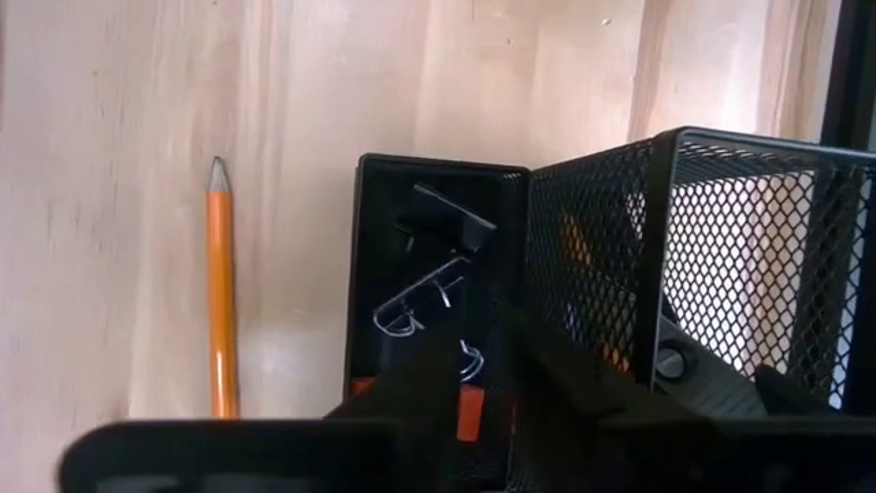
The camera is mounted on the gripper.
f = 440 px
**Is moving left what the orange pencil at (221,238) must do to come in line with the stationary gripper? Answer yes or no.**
no

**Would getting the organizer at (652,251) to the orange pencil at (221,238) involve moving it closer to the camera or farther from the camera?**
farther

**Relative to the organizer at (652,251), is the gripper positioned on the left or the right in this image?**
left

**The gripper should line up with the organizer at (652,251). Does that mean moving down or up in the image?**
up

